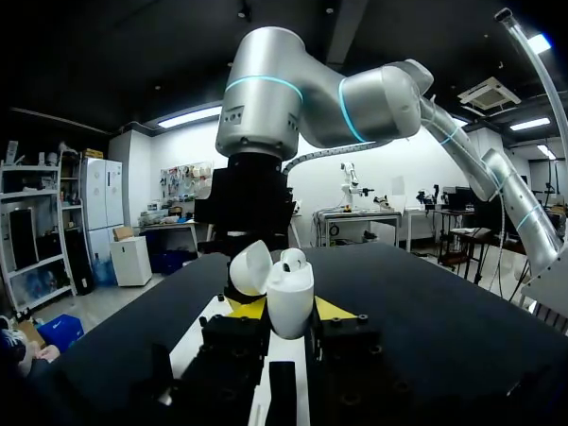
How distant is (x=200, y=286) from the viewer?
392 mm

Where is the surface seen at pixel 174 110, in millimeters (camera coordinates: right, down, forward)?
(-1880, -1758, 2709)

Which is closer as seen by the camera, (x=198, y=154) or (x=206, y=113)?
(x=206, y=113)

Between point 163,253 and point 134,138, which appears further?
point 134,138

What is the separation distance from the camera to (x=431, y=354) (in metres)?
0.13

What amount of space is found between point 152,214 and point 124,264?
1.10m

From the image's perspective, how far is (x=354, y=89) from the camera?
20.0 cm

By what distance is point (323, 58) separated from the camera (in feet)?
7.18

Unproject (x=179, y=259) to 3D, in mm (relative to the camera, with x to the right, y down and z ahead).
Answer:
(-1502, 638, 2510)

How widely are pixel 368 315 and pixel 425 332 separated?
9.6cm

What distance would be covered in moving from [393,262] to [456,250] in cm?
295.6

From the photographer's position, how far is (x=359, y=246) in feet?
2.21

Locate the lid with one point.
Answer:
(249, 269)

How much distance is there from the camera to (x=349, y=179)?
264.7 centimetres

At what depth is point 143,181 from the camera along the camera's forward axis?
3050 mm

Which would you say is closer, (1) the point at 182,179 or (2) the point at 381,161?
(2) the point at 381,161

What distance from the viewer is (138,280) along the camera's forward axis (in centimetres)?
196.5

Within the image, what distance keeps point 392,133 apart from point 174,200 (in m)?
3.65
